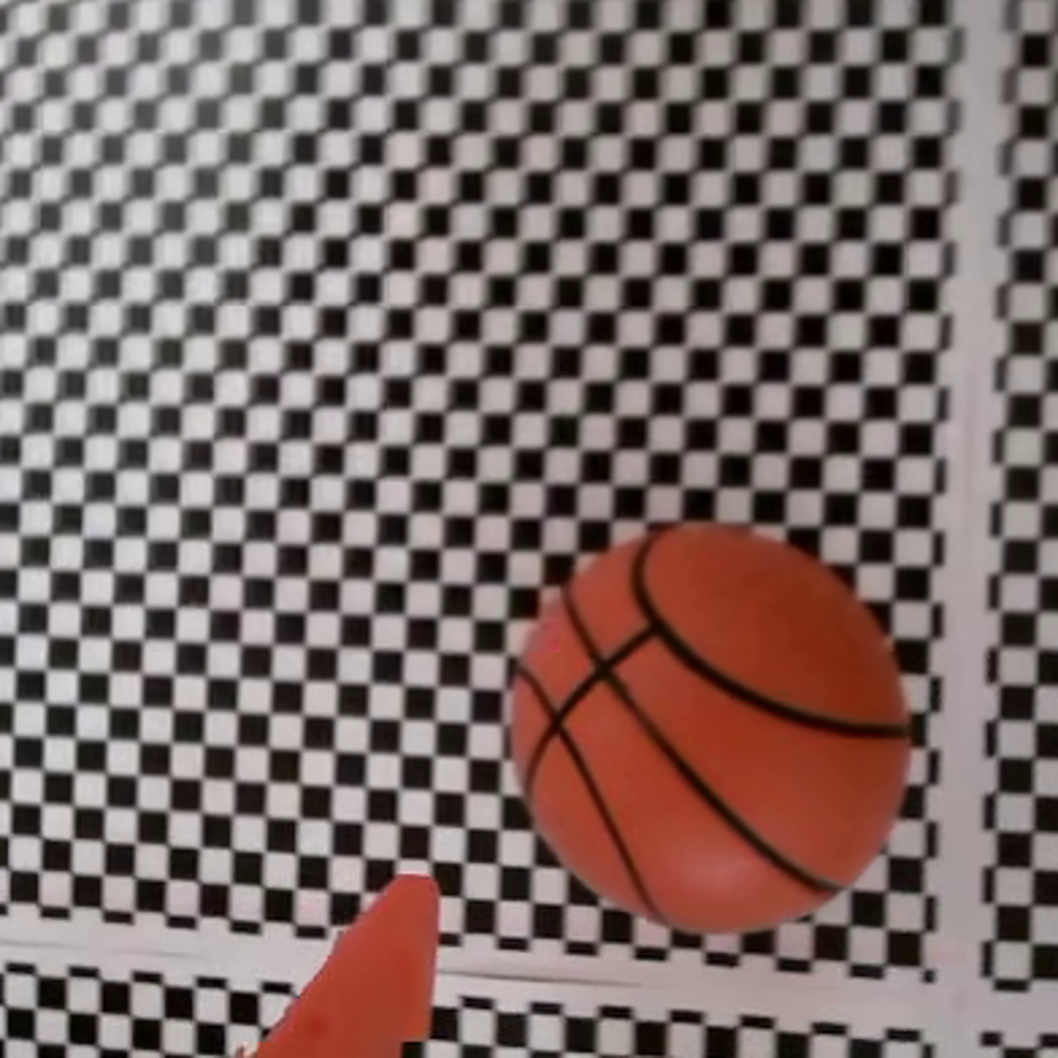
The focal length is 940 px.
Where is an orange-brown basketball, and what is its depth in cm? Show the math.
Position in the image: (707, 691)
Opposite edges: (641, 538), (781, 922)
Span in pixels = √((781 − 641)² + (922 − 538)²) = 409 px
Physical span ≈ 5.4 cm
Distance = focal length × physical span / span in pixels = 940 × 5.4 / 409 = 12.4 cm
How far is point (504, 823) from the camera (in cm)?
17.7
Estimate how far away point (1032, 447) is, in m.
0.17
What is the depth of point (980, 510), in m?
0.17
